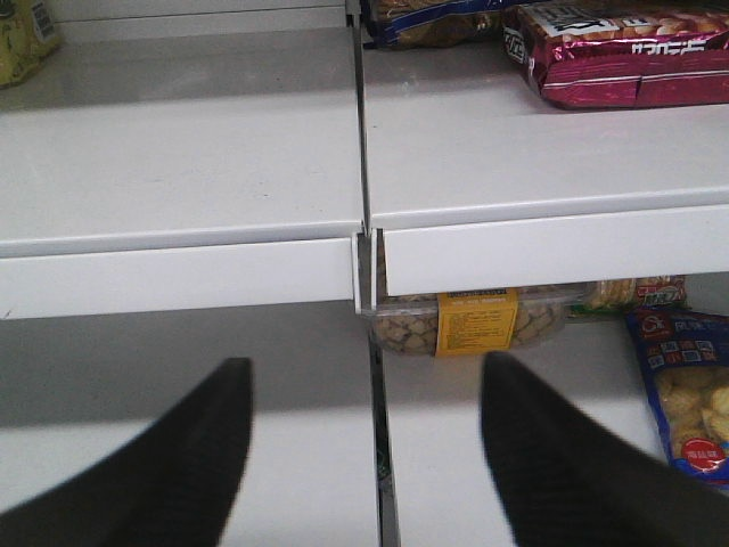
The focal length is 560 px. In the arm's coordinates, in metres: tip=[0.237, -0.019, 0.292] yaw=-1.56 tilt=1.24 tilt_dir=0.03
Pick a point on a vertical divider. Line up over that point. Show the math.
Vertical divider: pixel (371, 296)
Going straight down, the gripper lands at: (368, 475)
Offset right in the image ≈ 0.001 m
Offset up in the image ≈ 0.105 m
Image right, in the arm's axes = (cos(yaw), sin(yaw)) = (cos(-1.56), sin(-1.56)) = (0.011, -1.000)
Image up, in the arm's axes = (-sin(yaw), cos(yaw)) = (1.000, 0.011)
Move = offset right * image right + offset up * image up = 0.001 * (0.011, -1.000) + 0.105 * (1.000, 0.011) = (0.105, 0.000) m
Goal = tip + move = (0.237, -0.019) + (0.105, 0.000) = (0.342, -0.019) m
Distance to move = sqrt(0.105^2 + 0.000^2) = 0.105 m
Lined up already (within 0.02 m)? 0.105 >= 0.02, so no
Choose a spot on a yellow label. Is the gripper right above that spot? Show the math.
Yellow label: pixel (474, 321)
Going straight down, the gripper lands at: (368, 475)
Offset right in the image ≈ 0.095 m
Offset up in the image ≈ 0.288 m
Image right, in the arm's axes = (cos(yaw), sin(yaw)) = (cos(-1.56), sin(-1.56)) = (0.011, -1.000)
Image up, in the arm's axes = (-sin(yaw), cos(yaw)) = (1.000, 0.011)
Move = offset right * image right + offset up * image up = 0.095 * (0.011, -1.000) + 0.288 * (1.000, 0.011) = (0.289, -0.092) m
Goal = tip + move = (0.237, -0.019) + (0.289, -0.092) = (0.526, -0.111) m
Distance to move = sqrt(0.289^2 + (-0.092)^2) = 0.303 m
Lined up (within 0.02 m)? 0.303 >= 0.02, so no
